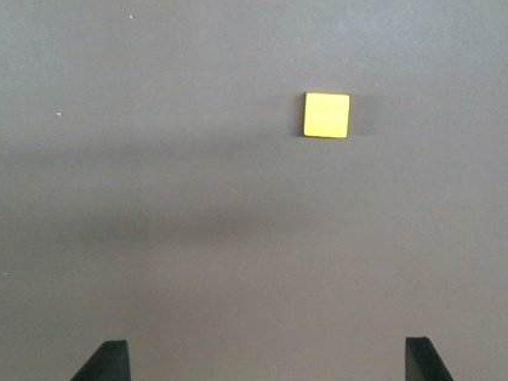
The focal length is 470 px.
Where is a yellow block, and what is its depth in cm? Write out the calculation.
Position in the image: (326, 109)
Edges: (304, 113), (348, 116)
Span in pixels = sqrt((348 - 304)**2 + (116 - 113)**2) = 44 px
Real span ~ 5.1 cm
Depth = focal length * real span / span in pixels = 470 * 5.1 / 44 = 54.5 cm
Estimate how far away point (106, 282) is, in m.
0.642
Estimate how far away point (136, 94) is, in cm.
58.7
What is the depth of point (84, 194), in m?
0.615
